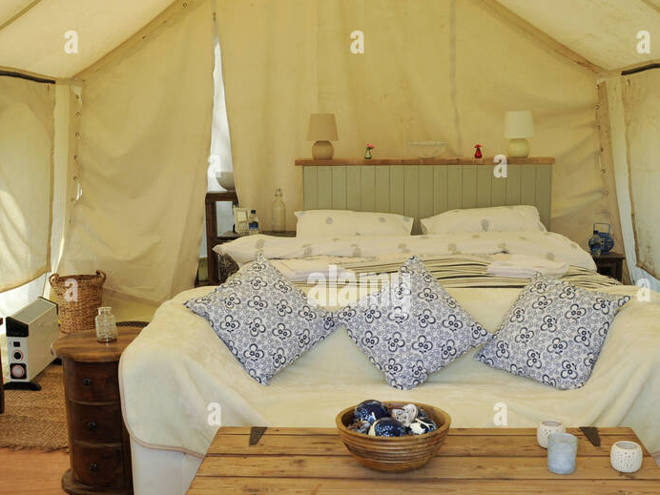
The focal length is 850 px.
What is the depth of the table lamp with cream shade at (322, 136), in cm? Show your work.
Opposite edges: (322, 113), (322, 160)
Real span ≈ 27.5 cm
Apparent span = 160 - 113 = 47 px
Depth = focal length * real span / apparent span = 850 * 27.5 / 47 = 497.3 cm
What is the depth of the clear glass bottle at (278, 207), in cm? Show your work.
Opposite edges: (278, 187), (278, 231)
Real span ≈ 27.8 cm
Apparent span = 231 - 187 = 44 px
Depth = focal length * real span / apparent span = 850 * 27.8 / 44 = 537.0 cm
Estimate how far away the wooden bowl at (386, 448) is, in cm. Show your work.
Opposite edges: (336, 428), (451, 420)
Real span ≈ 27.9 cm
Apparent span = sqrt((451 - 336)^2 + (428 - 420)^2) = 115 px
Depth = focal length * real span / apparent span = 850 * 27.9 / 115 = 206.2 cm
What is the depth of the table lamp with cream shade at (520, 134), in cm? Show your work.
Opposite edges: (519, 110), (519, 158)
Real span ≈ 27.1 cm
Apparent span = 158 - 110 = 48 px
Depth = focal length * real span / apparent span = 850 * 27.1 / 48 = 479.9 cm
